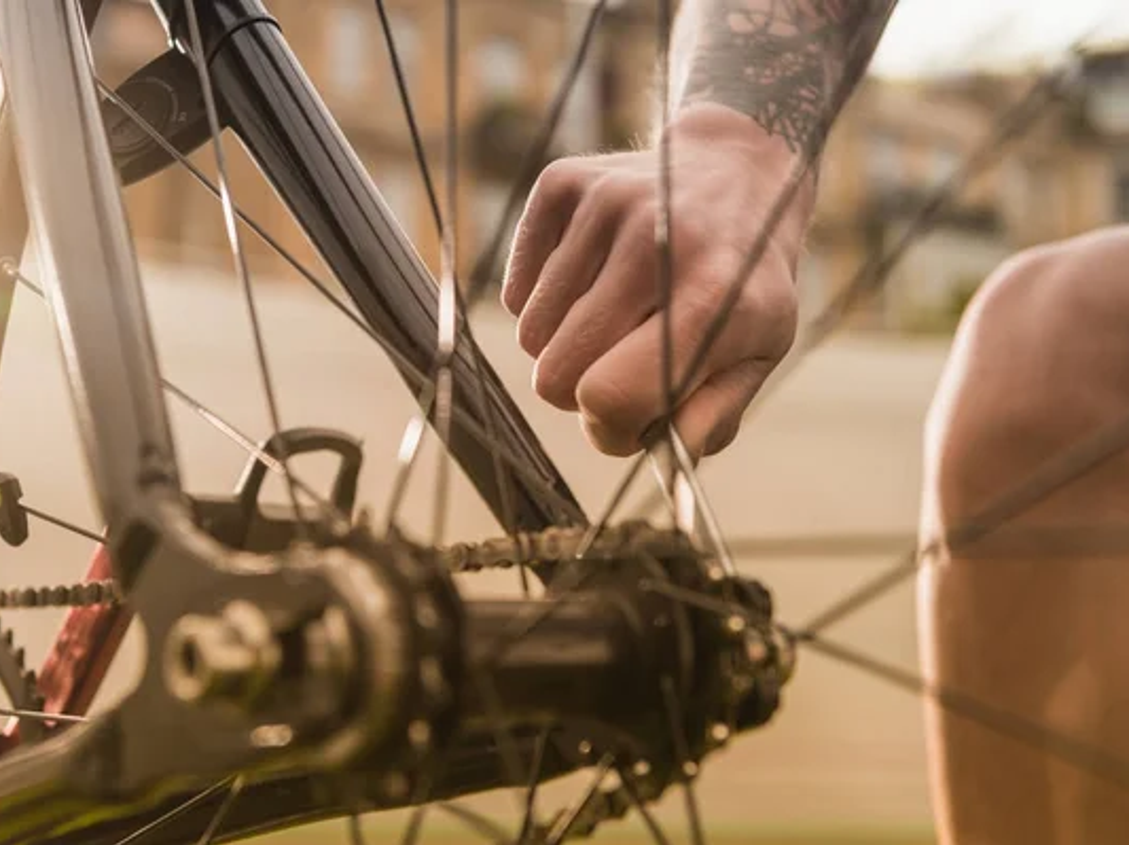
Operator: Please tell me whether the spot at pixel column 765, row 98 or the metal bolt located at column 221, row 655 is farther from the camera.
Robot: the spot at pixel column 765, row 98
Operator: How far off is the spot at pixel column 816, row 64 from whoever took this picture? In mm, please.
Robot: around 626 millimetres
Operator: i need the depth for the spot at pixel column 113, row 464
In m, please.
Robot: around 0.489 metres
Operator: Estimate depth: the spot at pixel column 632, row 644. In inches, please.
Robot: around 17.7 inches
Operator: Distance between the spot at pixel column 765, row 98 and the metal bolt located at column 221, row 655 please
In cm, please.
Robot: around 26.0 centimetres
